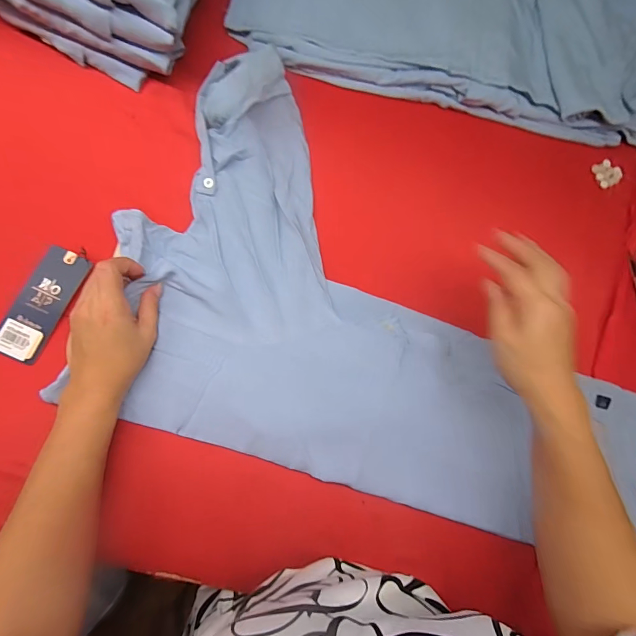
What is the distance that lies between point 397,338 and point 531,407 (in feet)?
0.484

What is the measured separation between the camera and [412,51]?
0.459 meters

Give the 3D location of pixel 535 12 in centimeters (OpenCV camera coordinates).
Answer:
(28.6, -40.0, 50.2)

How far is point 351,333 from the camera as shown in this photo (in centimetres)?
39.3

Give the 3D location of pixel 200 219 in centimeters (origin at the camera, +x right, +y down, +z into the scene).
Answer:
(-13.0, -10.7, 39.8)

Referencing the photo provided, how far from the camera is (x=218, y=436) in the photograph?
1.167 feet

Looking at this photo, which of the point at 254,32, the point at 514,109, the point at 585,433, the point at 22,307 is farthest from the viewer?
the point at 514,109

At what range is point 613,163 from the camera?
1.694 feet

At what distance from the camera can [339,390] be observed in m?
0.380

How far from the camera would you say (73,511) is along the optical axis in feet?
0.893

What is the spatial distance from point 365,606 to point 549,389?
0.219m

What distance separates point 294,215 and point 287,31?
21.6 cm

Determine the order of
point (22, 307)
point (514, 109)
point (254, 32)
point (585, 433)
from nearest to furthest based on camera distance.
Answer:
point (585, 433) → point (22, 307) → point (254, 32) → point (514, 109)

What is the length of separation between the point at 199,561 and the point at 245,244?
33.5 centimetres

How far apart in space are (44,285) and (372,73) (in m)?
0.441

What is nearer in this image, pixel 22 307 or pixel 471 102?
pixel 22 307

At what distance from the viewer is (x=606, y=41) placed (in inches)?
20.11

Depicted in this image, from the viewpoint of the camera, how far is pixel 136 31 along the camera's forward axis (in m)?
0.363

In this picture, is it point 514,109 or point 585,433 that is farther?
point 514,109

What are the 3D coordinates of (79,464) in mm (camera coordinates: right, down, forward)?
(-200, 124, 288)

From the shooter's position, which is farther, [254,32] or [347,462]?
[254,32]

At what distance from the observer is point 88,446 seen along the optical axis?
29.7 centimetres

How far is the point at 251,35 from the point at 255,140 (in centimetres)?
13.0
